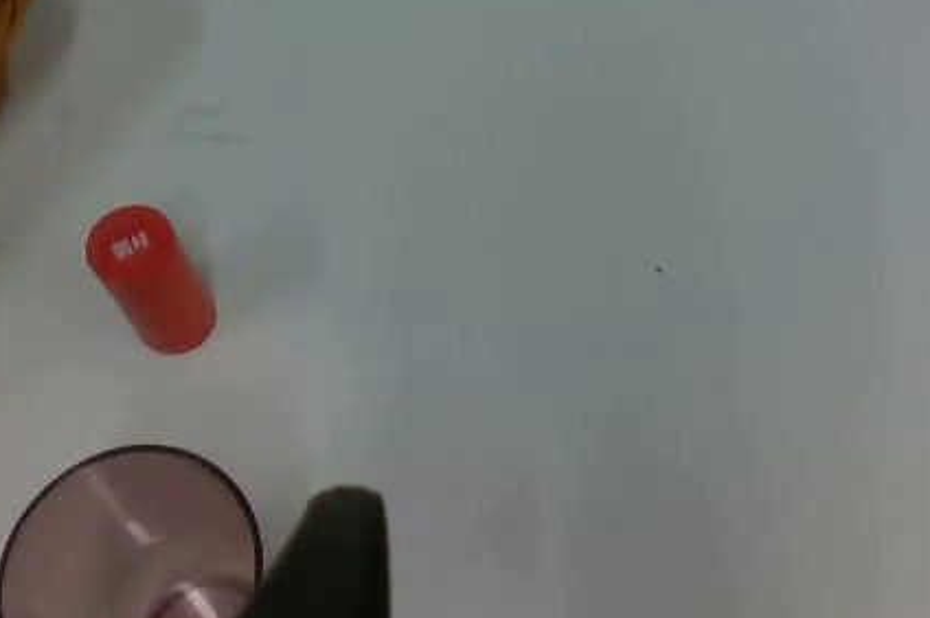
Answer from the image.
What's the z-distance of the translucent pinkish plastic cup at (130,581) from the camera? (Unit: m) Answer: 0.420
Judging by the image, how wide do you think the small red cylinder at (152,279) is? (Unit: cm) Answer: 2.8
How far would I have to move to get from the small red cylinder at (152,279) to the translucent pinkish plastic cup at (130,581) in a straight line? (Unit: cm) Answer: 9.5
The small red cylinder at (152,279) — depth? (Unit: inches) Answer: 17.2
